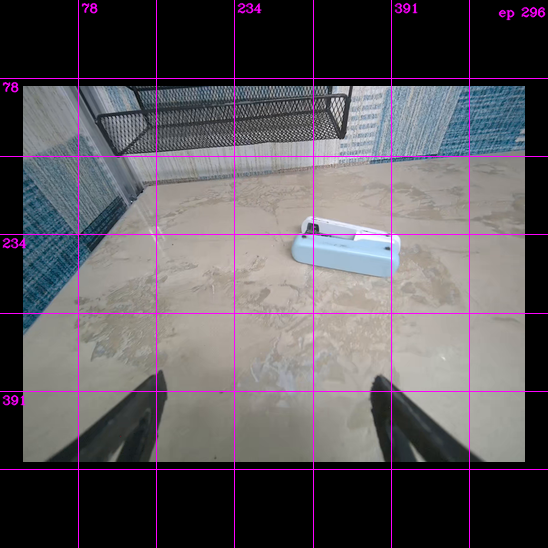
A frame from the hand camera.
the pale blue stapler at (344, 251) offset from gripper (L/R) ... Right: 3 inches
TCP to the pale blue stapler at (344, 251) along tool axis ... 5 inches
